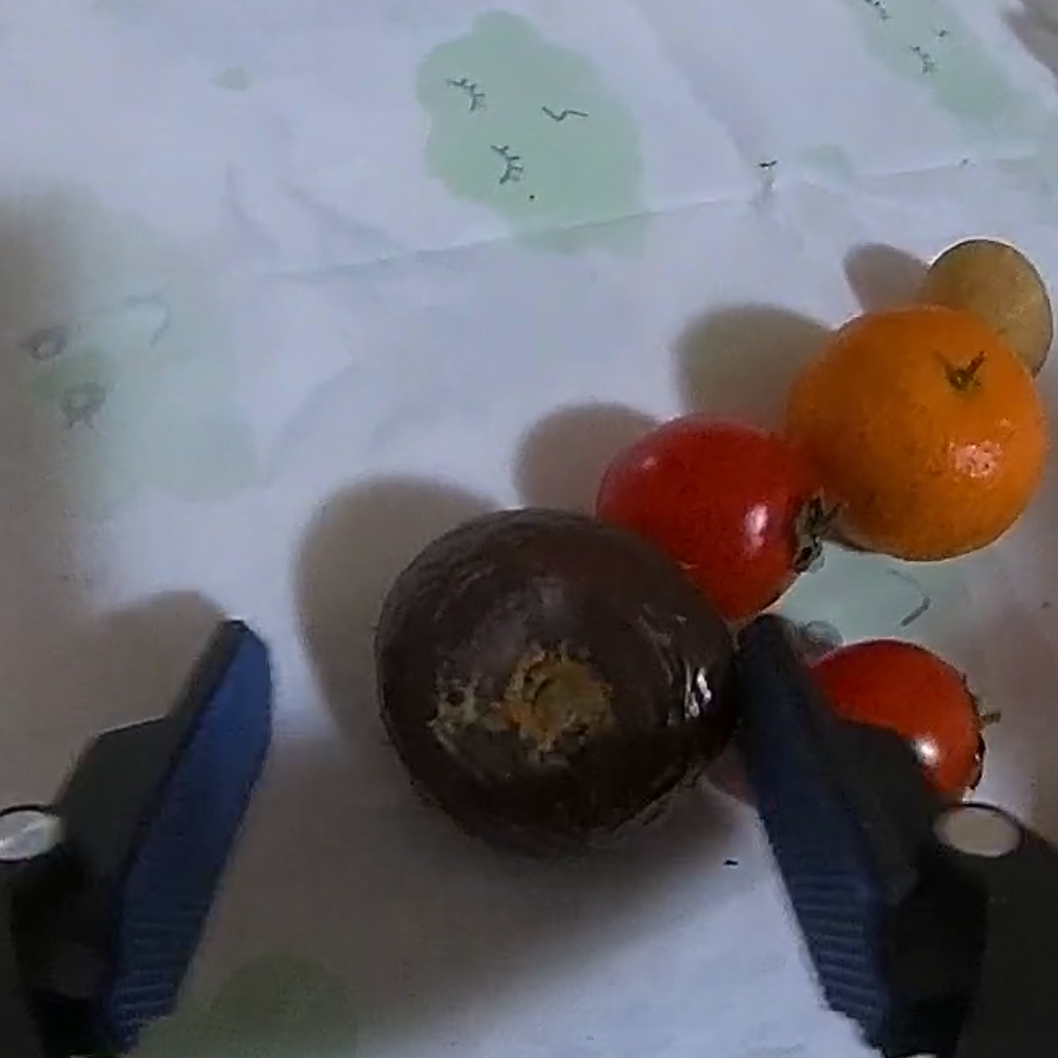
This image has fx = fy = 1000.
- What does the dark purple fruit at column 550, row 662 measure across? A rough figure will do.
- ~39 mm
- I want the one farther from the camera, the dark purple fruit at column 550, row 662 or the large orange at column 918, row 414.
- the large orange
